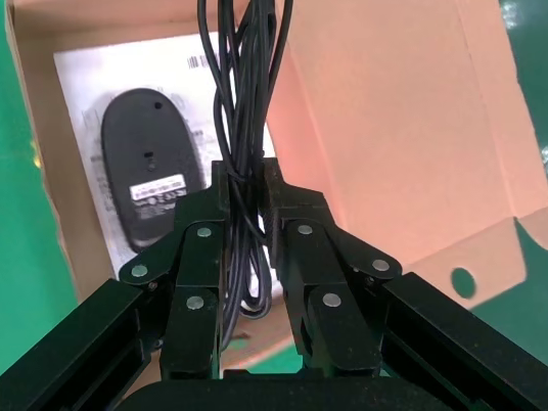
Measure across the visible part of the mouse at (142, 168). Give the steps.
Actual size: about 6.5 cm
Edges: (107, 180), (195, 150)
Apparent size = sqrt((195 - 107)^2 + (180 - 150)^2) = 93 px
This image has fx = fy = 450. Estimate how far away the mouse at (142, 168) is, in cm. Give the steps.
Distance = focal length * actual size / apparent size = 450 * 6.5 / 93 = 31.5 cm
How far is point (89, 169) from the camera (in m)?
0.301
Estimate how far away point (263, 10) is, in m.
0.137
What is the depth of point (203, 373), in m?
0.076
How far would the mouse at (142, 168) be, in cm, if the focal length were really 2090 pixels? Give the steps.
Distance = focal length * actual size / apparent size = 2090 * 6.5 / 93 = 146.1 cm
